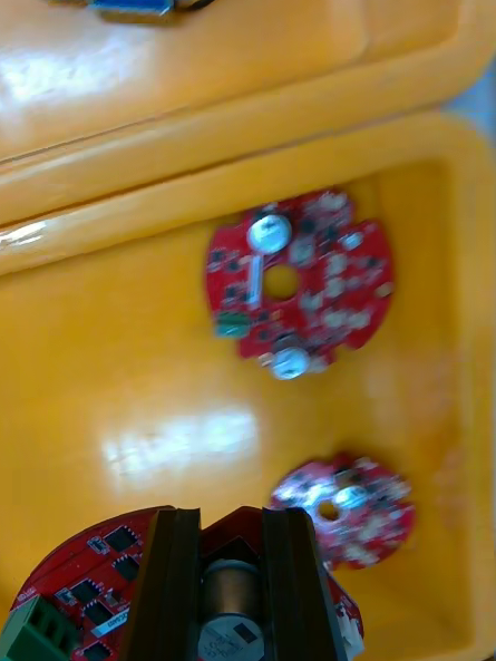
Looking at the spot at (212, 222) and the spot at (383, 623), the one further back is the spot at (383, 623).
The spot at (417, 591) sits 29.0 centimetres from the camera.
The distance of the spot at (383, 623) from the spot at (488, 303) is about 22.7 centimetres.
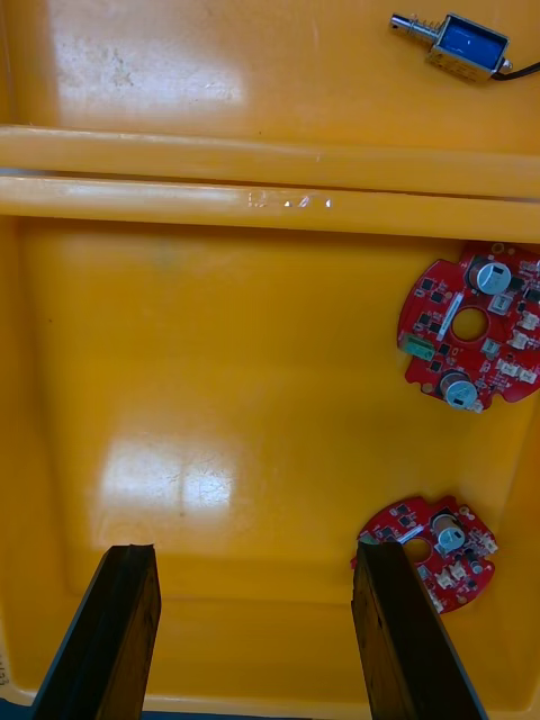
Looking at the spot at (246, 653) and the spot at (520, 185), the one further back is the spot at (246, 653).
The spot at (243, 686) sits 27.7 centimetres from the camera.
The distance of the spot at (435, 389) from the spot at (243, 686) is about 22.2 centimetres.
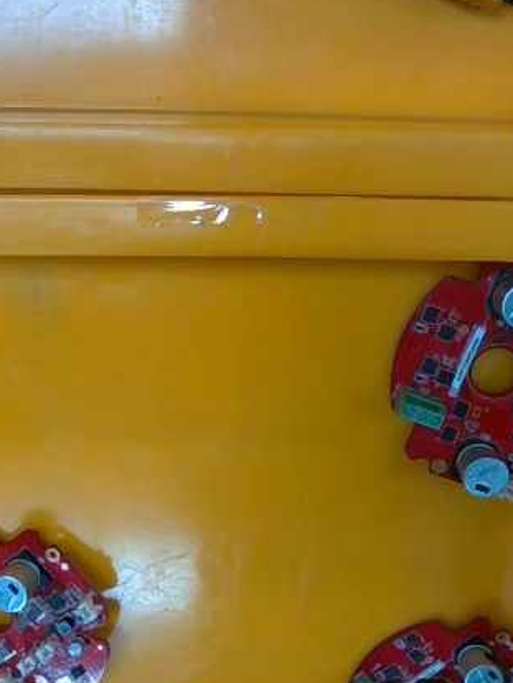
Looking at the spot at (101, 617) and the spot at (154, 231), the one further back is the spot at (101, 617).
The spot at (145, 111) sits 21.5 centimetres from the camera.
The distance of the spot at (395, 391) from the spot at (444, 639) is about 12.2 centimetres.
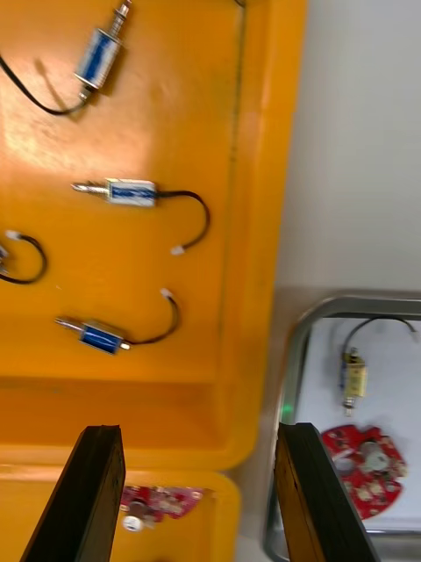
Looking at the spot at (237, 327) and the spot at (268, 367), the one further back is the spot at (268, 367).
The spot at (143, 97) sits 21.8 centimetres from the camera.
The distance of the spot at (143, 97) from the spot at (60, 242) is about 11.3 centimetres.
